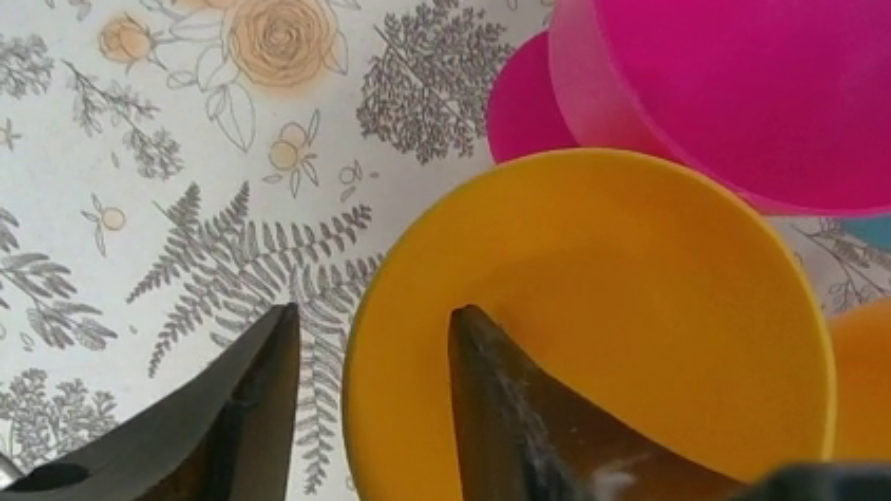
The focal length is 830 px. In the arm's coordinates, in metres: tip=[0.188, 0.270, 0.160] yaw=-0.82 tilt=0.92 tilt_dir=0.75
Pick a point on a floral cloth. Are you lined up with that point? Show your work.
Floral cloth: at (60, 134)
Where the gripper would land if lowered straight down: (375, 322)
Gap right in the image ≈ -0.119 m
Gap up in the image ≈ 0.057 m
Image right, in the arm's axes = (cos(yaw), sin(yaw)) = (cos(-0.82), sin(-0.82)) = (0.682, -0.731)
Image up, in the arm's axes = (-sin(yaw), cos(yaw)) = (0.731, 0.682)
Move = gap right * image right + gap up * image up = -0.119 * (0.682, -0.731) + 0.057 * (0.731, 0.682) = (-0.039, 0.126) m
Target = tip + move = (0.188, 0.270) + (-0.039, 0.126) = (0.149, 0.396) m
Distance to move = sqrt((-0.039)^2 + 0.126^2) = 0.132 m
Lined up (within 0.02 m)? 0.132 >= 0.02, so no
